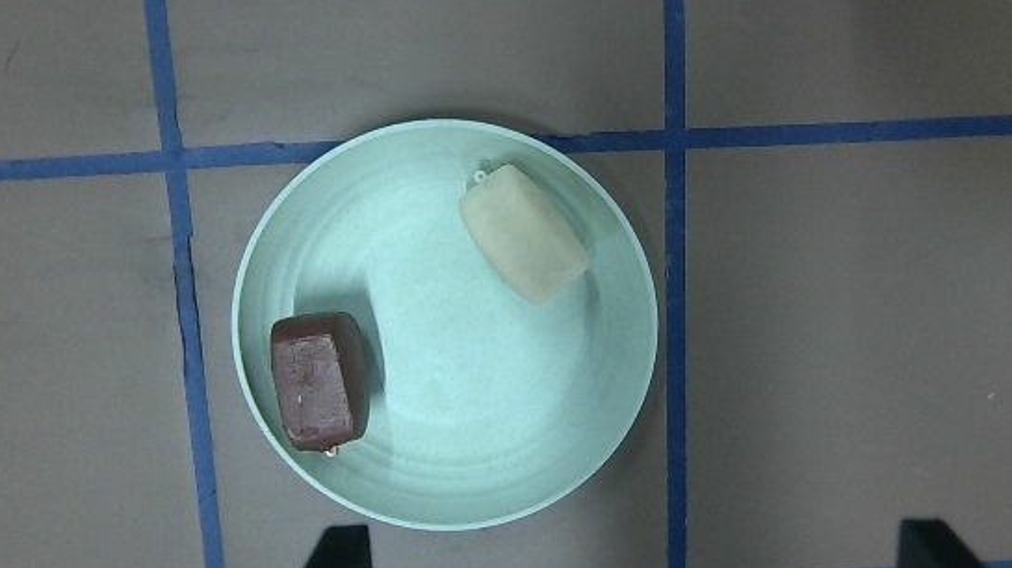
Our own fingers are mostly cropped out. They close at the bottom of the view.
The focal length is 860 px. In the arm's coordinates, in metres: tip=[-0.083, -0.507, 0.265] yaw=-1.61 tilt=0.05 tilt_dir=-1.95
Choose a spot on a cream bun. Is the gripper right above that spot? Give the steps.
Cream bun: at (522, 232)
Going straight down, the gripper lands at: (568, 289)
Offset right in the image ≈ -0.021 m
Offset up in the image ≈ 0.029 m
Image right, in the arm's axes = (cos(yaw), sin(yaw)) = (cos(-1.61), sin(-1.61)) = (-0.039, -0.999)
Image up, in the arm's axes = (-sin(yaw), cos(yaw)) = (0.999, -0.039)
Move = offset right * image right + offset up * image up = -0.021 * (-0.039, -0.999) + 0.029 * (0.999, -0.039) = (0.030, 0.020) m
Goal = tip + move = (-0.083, -0.507) + (0.030, 0.020) = (-0.053, -0.487) m
Distance to move = sqrt(0.030^2 + 0.020^2) = 0.036 m
Lined up (within 0.02 m)? 0.036 >= 0.02, so no
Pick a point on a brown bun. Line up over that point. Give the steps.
Brown bun: at (322, 377)
Going straight down, the gripper lands at: (568, 289)
Offset right in the image ≈ -0.113 m
Offset up in the image ≈ -0.033 m
Image right, in the arm's axes = (cos(yaw), sin(yaw)) = (cos(-1.61), sin(-1.61)) = (-0.039, -0.999)
Image up, in the arm's axes = (-sin(yaw), cos(yaw)) = (0.999, -0.039)
Move = offset right * image right + offset up * image up = -0.113 * (-0.039, -0.999) + (-0.033) * (0.999, -0.039) = (-0.029, 0.114) m
Goal = tip + move = (-0.083, -0.507) + (-0.029, 0.114) = (-0.112, -0.393) m
Distance to move = sqrt((-0.029)^2 + 0.114^2) = 0.118 m
Lined up before moving (within 0.02 m)? 0.118 >= 0.02, so no
